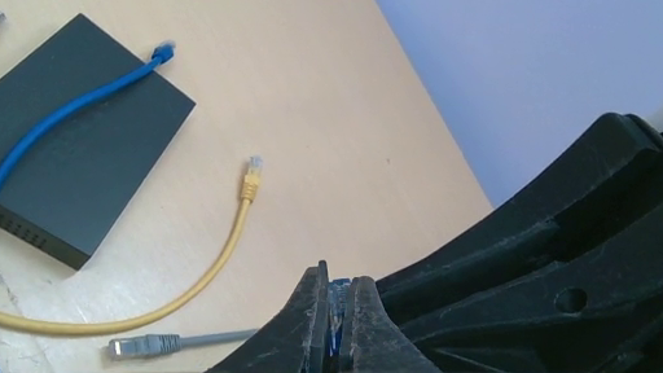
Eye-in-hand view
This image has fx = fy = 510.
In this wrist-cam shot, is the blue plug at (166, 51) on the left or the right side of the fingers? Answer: left
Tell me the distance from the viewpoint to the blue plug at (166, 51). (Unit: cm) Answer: 41.2
